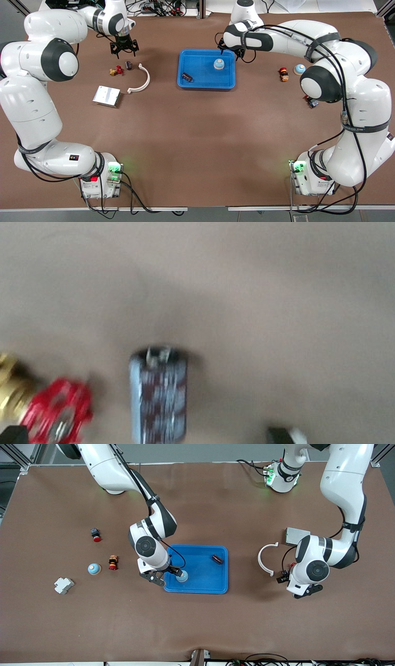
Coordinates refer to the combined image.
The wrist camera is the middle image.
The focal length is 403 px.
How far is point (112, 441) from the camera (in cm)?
24.5
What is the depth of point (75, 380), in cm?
23.9
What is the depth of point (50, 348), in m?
0.237
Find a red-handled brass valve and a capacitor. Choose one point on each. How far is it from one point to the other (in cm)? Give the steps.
Red-handled brass valve: pixel (32, 410), depth ≈ 19.8 cm
Capacitor: pixel (160, 397), depth ≈ 20.0 cm
Difference across the image ≈ 6.3 cm
Depth difference = 20.0 - 19.8 = 0.2 cm
Total distance = sqrt(difference across the image^2 + depth difference^2) = sqrt(6.3^2 + 0.2^2) = 6.3 cm
